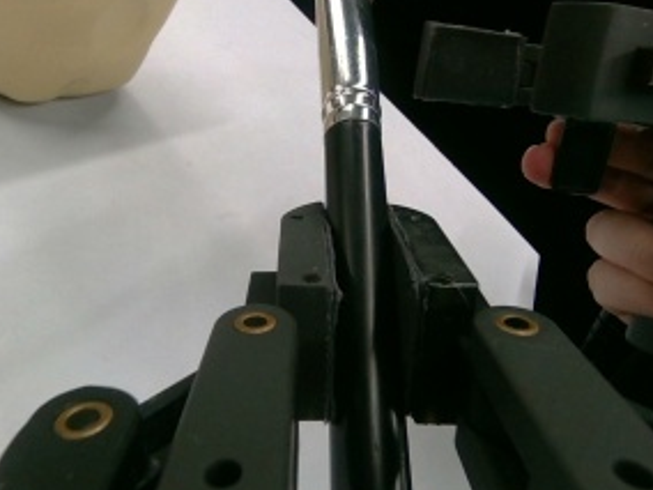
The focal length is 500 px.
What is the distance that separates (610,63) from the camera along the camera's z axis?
0.11 metres

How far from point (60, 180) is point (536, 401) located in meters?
0.19

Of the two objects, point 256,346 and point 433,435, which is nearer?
point 256,346

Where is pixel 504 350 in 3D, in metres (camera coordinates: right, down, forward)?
(0.024, 0.014, 0.068)

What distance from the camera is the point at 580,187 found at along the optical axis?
18.6 cm

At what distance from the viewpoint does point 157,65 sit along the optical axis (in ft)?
0.91

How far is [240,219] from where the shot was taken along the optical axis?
0.24m

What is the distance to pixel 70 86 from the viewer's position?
0.20m

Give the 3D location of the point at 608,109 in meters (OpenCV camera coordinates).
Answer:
(0.062, -0.030, 0.112)

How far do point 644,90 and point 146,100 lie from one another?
0.22 meters

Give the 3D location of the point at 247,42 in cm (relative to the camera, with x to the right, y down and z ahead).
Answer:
(-5.9, -15.0, 36.6)

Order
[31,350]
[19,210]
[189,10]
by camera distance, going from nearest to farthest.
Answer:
[31,350] < [19,210] < [189,10]

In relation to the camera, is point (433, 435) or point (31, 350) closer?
point (31, 350)

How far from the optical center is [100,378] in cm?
15.4

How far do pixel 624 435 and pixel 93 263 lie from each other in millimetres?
169

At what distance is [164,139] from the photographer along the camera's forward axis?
0.799 ft

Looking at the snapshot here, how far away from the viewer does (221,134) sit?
0.28 m

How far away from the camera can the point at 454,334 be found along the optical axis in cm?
7.2

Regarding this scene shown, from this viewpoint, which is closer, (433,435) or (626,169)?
(626,169)

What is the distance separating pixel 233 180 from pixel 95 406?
0.682 feet

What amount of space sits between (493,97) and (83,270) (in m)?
0.15

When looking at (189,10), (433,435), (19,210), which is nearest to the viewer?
(19,210)

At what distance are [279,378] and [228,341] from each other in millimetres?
11
